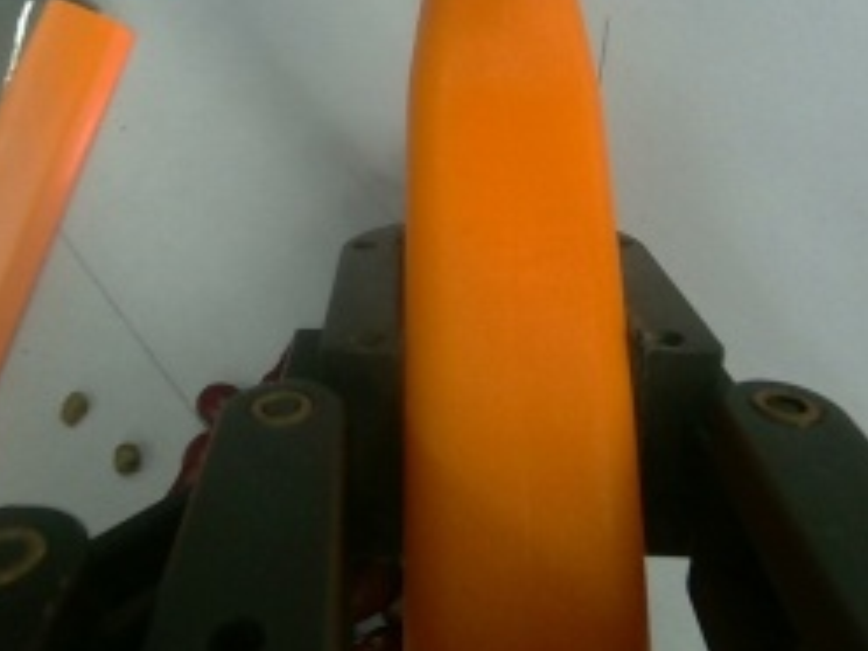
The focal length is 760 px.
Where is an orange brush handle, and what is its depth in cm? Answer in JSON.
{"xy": [526, 593], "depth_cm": 6.8}
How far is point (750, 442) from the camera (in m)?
0.067
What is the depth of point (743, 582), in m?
0.067
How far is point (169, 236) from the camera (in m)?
0.144
